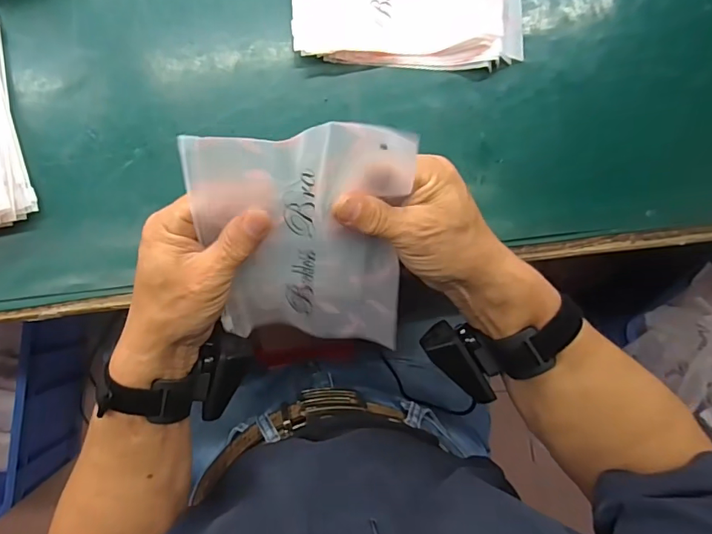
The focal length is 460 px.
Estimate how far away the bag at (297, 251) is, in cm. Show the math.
Edge pixels: (179, 154), (418, 154)
Physical size ≈ 17.1 cm
Size in pixels = 418 - 179 = 239 px
Depth = focal length · physical size / size in pixels = 460 · 17.1 / 239 = 32.9 cm
